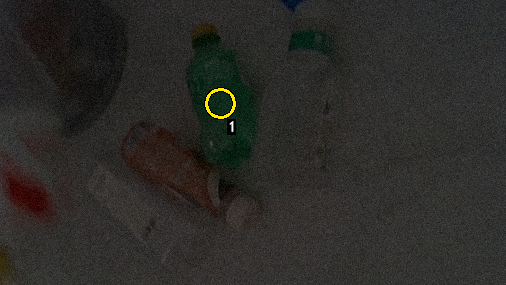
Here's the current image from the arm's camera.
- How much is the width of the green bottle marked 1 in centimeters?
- About 5.9cm.
